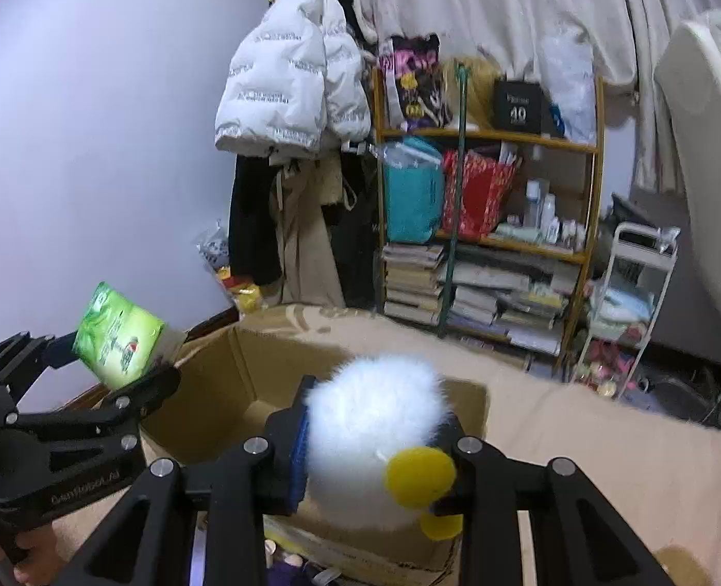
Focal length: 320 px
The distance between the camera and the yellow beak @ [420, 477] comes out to 65 millimeters.
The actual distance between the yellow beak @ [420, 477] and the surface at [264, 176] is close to 1033 millimeters.
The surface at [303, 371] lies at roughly 285 millimeters from the camera.
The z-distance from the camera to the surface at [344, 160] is 1065 millimeters.
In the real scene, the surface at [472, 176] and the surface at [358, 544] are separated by 894 millimeters, point to point.
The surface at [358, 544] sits 201 millimeters from the camera.
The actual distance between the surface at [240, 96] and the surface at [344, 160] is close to 480 millimeters.
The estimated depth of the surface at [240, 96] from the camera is 652 millimeters.
